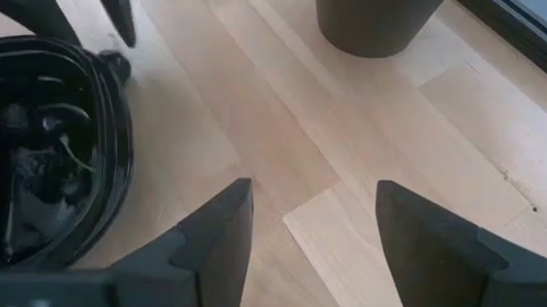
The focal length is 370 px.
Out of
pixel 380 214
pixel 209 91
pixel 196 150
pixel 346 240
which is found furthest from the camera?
pixel 209 91

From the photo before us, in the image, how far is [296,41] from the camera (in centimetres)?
29.7

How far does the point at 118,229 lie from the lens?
22.3 centimetres

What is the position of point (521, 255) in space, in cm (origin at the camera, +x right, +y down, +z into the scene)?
(4.3, 1.8, 6.2)

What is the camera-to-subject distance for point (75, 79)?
0.813 ft

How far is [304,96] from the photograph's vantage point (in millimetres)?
271

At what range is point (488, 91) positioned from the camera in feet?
0.906

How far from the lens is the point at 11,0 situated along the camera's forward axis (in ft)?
0.706

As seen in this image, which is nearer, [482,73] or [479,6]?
[482,73]

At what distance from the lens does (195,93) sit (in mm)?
271

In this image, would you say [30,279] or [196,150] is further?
[196,150]

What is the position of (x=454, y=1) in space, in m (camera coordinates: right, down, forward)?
(0.163, -0.137, 0.322)

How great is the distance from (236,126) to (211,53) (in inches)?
2.79

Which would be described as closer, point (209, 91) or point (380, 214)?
point (380, 214)

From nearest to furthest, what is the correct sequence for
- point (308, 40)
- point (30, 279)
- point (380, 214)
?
point (30, 279), point (380, 214), point (308, 40)

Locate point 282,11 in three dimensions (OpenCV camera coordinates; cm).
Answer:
(0.8, -12.2, 31.3)

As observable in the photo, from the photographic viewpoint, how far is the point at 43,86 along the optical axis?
0.820ft

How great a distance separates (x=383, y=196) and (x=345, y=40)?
210 mm

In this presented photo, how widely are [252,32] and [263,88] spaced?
0.059m

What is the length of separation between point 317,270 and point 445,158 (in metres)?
0.118

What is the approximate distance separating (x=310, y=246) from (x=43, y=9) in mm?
221

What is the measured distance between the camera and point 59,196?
227mm

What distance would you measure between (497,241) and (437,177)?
18.7cm
